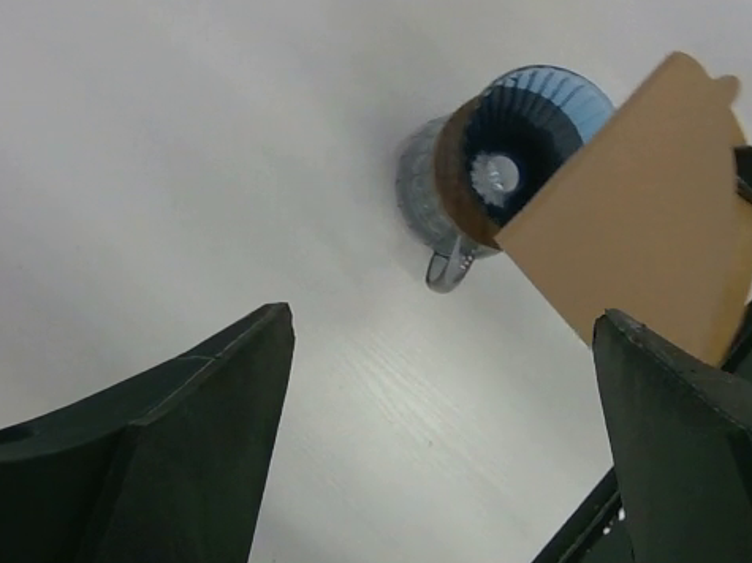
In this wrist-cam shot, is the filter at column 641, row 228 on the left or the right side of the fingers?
right
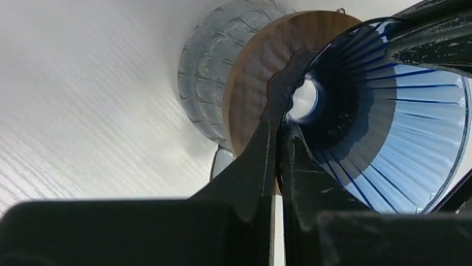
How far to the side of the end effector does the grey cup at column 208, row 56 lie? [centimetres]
left by 4.6 cm
